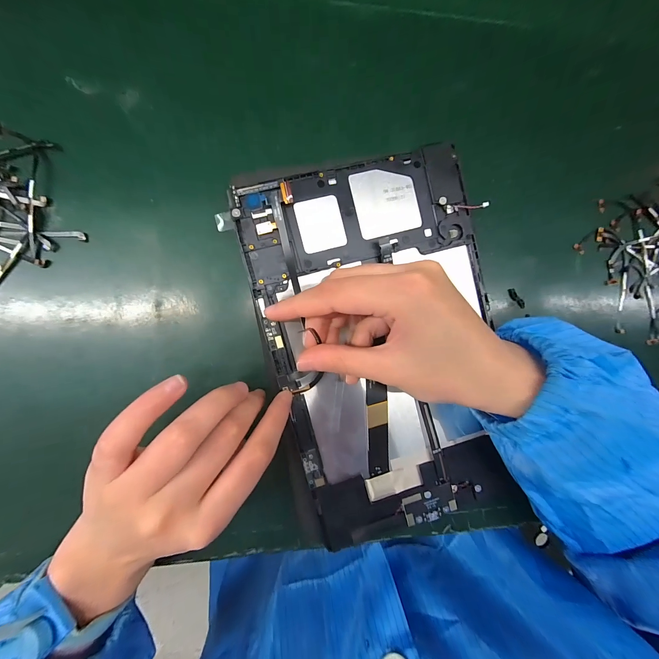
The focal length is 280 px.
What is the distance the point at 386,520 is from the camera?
194 mm

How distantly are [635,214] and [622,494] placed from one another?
0.727 feet

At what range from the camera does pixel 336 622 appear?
213 millimetres

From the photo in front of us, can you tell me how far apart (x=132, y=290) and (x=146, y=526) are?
0.460ft

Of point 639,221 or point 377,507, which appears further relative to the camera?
point 639,221

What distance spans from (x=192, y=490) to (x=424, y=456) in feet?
0.476

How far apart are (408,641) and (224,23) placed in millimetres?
518

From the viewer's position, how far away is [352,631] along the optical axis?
0.201m

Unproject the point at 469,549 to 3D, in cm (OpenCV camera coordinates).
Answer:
(12.1, 18.9, 24.4)

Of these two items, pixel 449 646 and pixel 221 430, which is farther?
pixel 449 646

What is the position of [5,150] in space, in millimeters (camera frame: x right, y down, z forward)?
(-201, -111, 176)

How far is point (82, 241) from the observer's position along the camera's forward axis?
0.183 meters

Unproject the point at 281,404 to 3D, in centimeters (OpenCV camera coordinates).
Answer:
(-2.9, 4.5, 17.2)

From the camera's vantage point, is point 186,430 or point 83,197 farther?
point 83,197

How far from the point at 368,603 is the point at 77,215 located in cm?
33.8

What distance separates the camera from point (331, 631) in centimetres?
21.0

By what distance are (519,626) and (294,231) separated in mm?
311

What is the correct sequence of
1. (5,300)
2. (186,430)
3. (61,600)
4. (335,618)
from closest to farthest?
(186,430), (61,600), (5,300), (335,618)

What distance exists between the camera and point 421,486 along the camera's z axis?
19.6cm

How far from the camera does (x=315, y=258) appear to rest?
18.1 centimetres

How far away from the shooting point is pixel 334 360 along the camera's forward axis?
0.160 meters

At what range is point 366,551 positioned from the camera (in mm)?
248

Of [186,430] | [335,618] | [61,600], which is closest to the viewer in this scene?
[186,430]
